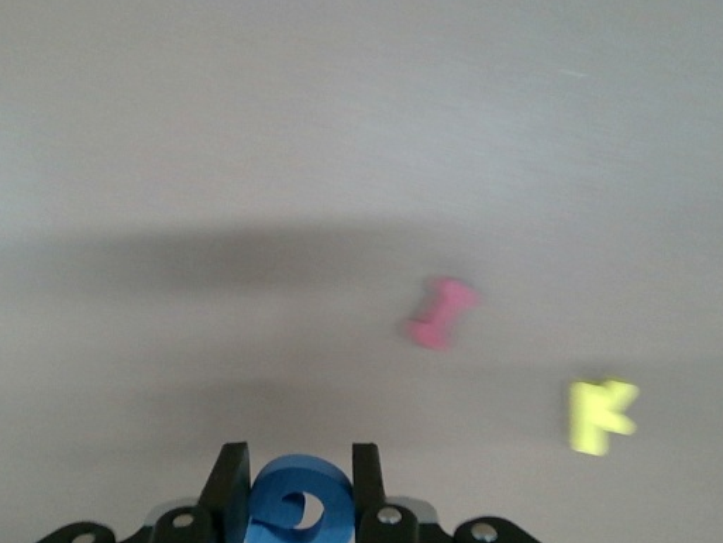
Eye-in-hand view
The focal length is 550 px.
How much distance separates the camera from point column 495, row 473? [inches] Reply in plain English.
Measured from the camera, point column 495, row 473 is 10.2 inches away.

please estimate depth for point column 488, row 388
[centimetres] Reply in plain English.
From where the picture was taken, point column 488, row 388 is about 25.3 centimetres away.

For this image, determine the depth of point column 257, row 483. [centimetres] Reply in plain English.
The camera sees point column 257, row 483 at a depth of 14.8 centimetres.

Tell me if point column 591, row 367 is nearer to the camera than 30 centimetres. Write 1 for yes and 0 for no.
1

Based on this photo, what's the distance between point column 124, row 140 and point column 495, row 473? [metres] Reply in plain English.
The vector from point column 124, row 140 to point column 495, row 473 has a length of 0.228 metres.

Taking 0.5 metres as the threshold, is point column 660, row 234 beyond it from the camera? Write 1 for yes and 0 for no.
0

